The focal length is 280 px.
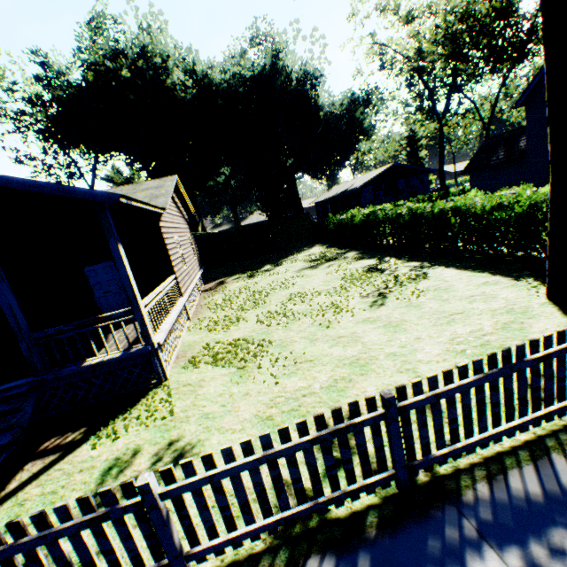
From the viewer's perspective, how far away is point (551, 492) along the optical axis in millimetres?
2840

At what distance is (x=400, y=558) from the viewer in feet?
8.55

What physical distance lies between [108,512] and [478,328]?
7068 mm

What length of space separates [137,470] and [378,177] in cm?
4023

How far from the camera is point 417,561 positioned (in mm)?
2559

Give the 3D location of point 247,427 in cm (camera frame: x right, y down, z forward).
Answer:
(-62, 249, 490)

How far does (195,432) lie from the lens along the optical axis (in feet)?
16.7

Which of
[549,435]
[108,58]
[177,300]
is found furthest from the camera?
[108,58]

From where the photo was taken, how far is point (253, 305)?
11836 mm

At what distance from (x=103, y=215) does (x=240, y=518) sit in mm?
6199

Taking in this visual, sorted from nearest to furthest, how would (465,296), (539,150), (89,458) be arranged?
(89,458), (465,296), (539,150)

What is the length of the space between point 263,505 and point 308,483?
0.87 meters

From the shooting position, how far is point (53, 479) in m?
4.75

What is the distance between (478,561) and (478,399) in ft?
4.86

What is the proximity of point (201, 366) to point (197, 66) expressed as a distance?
3956cm

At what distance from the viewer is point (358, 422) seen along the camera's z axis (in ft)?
9.80

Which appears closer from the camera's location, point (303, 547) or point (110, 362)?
point (303, 547)

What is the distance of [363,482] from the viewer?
3174mm

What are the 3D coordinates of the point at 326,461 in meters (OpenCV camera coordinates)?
(0.46, 1.91, 3.05)

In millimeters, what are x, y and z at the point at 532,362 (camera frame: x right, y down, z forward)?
(2907, 928, 3316)

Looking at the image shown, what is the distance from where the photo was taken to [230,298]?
1434cm

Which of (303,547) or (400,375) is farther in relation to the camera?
(400,375)

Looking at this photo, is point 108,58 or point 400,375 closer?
point 400,375
